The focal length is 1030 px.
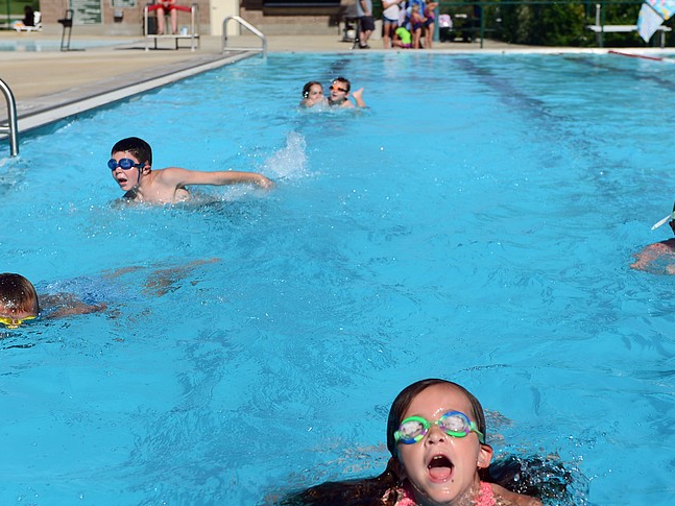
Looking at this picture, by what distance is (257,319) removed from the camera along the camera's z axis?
5.02 metres

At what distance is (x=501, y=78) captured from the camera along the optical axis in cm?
1796

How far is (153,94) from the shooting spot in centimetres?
1438

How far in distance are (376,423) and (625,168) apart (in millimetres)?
5924

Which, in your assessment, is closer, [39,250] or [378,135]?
[39,250]

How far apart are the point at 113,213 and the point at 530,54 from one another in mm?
18333

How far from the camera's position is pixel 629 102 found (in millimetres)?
14266

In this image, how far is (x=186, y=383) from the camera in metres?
4.26

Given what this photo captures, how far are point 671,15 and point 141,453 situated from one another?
24464mm

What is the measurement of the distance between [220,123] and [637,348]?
8.36m

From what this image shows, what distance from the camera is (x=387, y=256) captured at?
6.29 m

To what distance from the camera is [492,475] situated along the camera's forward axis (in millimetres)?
3053

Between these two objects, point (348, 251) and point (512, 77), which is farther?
point (512, 77)

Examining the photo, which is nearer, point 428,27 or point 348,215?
point 348,215

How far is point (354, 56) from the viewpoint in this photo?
77.0 ft

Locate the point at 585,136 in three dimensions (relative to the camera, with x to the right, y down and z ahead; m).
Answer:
(2.68, -1.26, 11.07)

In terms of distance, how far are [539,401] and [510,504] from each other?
4.56 feet

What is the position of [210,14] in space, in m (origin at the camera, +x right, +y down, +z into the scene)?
(-4.49, -8.45, 36.79)

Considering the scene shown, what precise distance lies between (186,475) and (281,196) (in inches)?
180

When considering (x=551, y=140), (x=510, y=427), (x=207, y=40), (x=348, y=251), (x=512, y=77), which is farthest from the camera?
(x=207, y=40)

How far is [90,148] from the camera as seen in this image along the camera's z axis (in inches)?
387

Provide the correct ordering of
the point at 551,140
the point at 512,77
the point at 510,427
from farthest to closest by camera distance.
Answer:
the point at 512,77
the point at 551,140
the point at 510,427

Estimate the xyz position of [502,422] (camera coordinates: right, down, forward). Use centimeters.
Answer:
(63, 65, 391)
